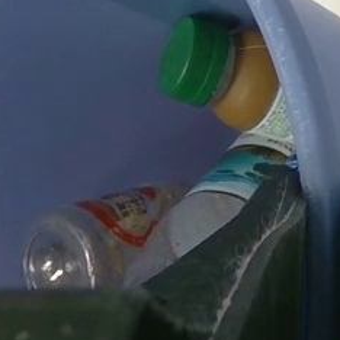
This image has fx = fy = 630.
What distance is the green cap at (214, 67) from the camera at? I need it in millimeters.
about 302 mm

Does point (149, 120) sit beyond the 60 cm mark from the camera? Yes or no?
no

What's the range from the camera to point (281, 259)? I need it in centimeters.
about 9.4 cm

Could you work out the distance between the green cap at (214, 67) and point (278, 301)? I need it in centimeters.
about 22.4 cm

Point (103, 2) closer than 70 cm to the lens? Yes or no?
yes

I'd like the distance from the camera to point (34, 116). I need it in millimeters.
about 325 mm

